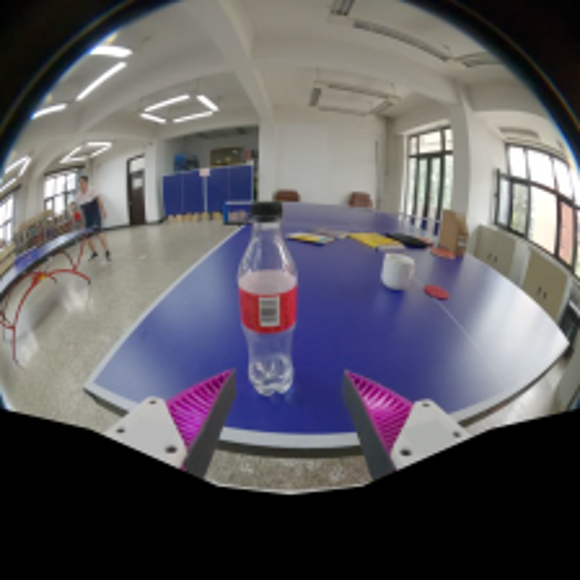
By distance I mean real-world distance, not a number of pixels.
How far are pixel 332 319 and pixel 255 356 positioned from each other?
0.247 metres

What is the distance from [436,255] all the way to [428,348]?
86.9 centimetres

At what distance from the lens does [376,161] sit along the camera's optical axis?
5798 mm

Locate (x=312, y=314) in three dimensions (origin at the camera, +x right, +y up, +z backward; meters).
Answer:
(0.046, -0.054, -0.484)

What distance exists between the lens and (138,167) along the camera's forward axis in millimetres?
5856

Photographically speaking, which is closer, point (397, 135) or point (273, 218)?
point (273, 218)

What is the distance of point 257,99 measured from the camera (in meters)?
3.399

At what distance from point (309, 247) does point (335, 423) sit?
82.5 centimetres

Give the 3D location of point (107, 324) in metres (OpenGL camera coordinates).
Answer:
(-1.725, -0.337, -1.579)

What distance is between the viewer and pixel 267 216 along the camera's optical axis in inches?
7.88

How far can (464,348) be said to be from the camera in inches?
14.08

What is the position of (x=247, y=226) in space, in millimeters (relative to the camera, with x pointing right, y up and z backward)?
(-281, 409, -1424)

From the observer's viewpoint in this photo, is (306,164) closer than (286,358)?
No

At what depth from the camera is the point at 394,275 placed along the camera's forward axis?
0.587 metres

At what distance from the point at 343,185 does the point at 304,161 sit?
135.2 cm

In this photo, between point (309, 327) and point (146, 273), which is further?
point (146, 273)

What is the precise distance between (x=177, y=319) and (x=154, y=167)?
7.915 meters

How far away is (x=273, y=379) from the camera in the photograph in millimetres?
272

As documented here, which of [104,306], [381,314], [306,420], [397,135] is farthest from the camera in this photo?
[397,135]

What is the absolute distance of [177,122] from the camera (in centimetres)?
502.8

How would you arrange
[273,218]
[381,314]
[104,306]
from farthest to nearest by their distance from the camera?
[104,306] > [381,314] > [273,218]

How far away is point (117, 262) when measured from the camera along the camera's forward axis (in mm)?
3131

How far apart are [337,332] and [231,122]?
726.0 cm
